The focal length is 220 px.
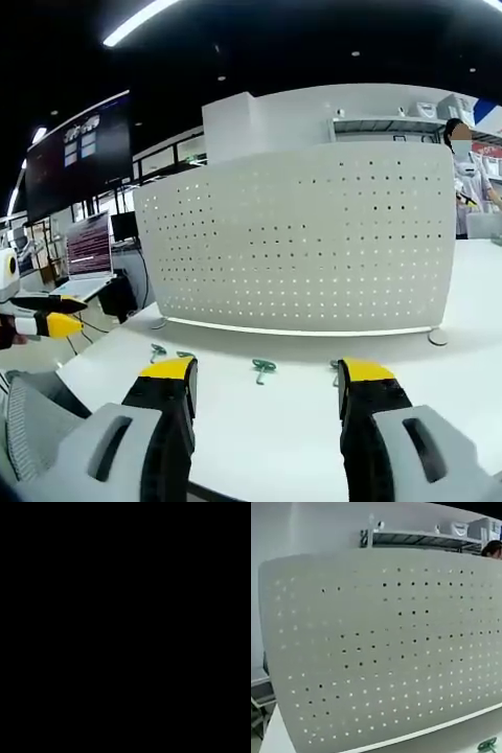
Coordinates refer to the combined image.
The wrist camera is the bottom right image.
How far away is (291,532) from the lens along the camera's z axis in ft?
8.309

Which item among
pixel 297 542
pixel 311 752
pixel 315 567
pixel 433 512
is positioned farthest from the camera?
pixel 433 512

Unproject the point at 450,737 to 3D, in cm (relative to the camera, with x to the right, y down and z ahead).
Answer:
(14.2, 22.5, 38.5)

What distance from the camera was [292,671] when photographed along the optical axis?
348 millimetres

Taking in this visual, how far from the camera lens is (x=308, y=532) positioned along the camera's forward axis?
8.537ft

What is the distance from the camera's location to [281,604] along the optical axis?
1.096 feet

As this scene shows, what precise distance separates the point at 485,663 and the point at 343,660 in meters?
0.306

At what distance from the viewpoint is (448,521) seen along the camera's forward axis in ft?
9.963

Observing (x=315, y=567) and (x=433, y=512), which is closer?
(x=315, y=567)

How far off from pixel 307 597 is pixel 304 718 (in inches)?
8.05

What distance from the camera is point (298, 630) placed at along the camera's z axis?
345 millimetres

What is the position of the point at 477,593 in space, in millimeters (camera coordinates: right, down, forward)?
(200, -75, 409)

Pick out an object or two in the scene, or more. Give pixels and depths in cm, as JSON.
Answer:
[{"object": "white perforated mounting plate", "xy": [410, 644], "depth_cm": 38.9}]

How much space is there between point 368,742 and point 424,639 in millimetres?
230

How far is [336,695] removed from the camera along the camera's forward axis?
368 millimetres

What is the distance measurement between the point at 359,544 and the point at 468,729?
2778 mm

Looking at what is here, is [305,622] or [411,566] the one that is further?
[411,566]

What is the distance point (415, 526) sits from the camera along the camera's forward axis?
9.638 ft
